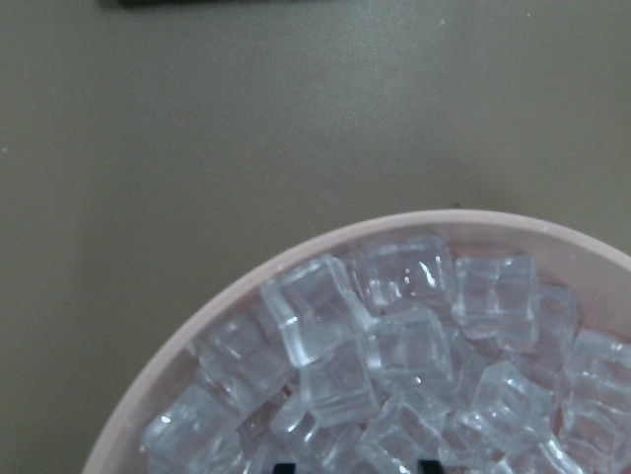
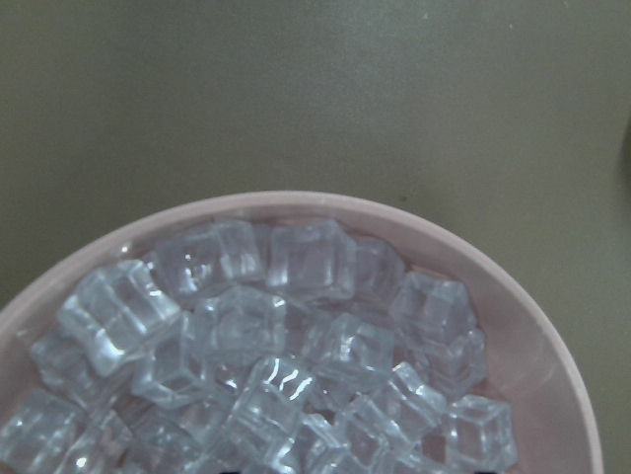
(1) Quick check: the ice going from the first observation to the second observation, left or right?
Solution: left
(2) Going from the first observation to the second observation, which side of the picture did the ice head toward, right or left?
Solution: left
